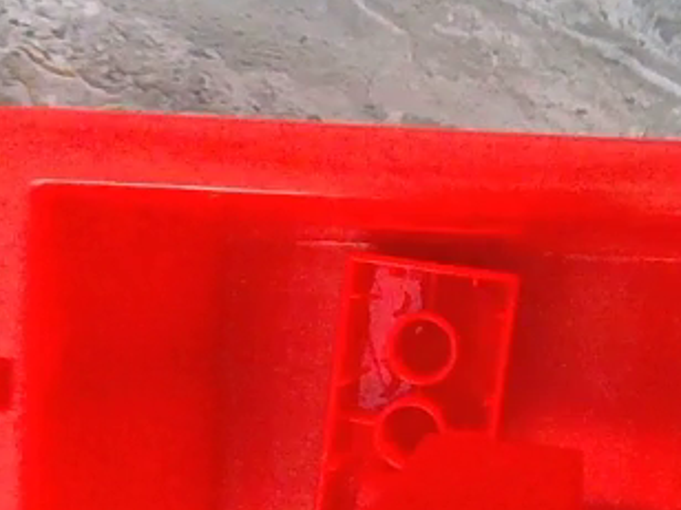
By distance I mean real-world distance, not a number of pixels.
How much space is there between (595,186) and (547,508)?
3.9 centimetres

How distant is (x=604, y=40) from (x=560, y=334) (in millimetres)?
61

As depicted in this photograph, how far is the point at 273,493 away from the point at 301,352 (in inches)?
1.22

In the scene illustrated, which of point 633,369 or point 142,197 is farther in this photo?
point 633,369

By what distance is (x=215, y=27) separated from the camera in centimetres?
19.2

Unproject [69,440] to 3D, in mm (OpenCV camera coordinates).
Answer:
(-37, 26, 120)

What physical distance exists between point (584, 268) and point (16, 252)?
10.9 cm

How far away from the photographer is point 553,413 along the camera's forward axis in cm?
17.3

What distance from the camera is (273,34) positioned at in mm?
190

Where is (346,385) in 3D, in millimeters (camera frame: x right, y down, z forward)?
(1, 24, 159)

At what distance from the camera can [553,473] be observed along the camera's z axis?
3.78 inches

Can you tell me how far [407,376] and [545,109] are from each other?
0.213 ft

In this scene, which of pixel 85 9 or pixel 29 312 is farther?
pixel 85 9

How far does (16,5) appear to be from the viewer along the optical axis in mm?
200

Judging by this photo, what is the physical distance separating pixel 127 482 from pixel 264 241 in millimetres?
63

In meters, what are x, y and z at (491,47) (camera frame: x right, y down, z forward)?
(0.032, -0.043, 0.181)

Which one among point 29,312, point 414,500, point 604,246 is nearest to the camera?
point 414,500

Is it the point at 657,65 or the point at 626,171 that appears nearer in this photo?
the point at 626,171

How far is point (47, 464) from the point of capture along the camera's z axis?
115mm

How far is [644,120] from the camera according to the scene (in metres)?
0.17

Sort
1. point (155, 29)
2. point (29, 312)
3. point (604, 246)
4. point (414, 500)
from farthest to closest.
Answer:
point (155, 29)
point (604, 246)
point (29, 312)
point (414, 500)

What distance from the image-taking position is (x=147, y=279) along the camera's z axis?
0.469ft

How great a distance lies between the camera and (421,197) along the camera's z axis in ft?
0.35
